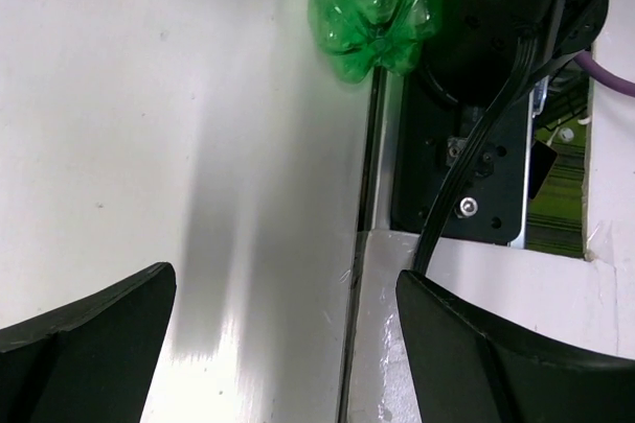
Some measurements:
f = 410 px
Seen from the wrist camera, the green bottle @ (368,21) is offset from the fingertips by 3.9 cm to the right.
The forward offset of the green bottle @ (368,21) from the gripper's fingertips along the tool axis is 12.7 cm.
